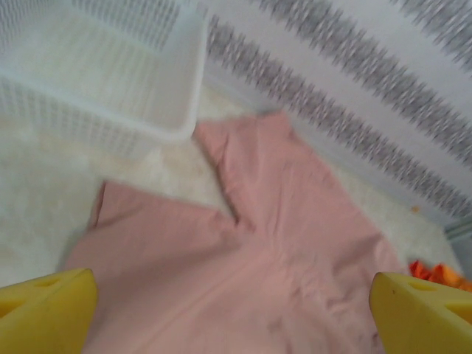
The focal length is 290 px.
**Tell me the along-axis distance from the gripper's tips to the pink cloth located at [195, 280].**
approx. 187 millimeters

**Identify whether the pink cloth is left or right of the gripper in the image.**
left

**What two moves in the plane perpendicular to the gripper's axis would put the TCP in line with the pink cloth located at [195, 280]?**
left: 44 millimeters and down: 187 millimeters

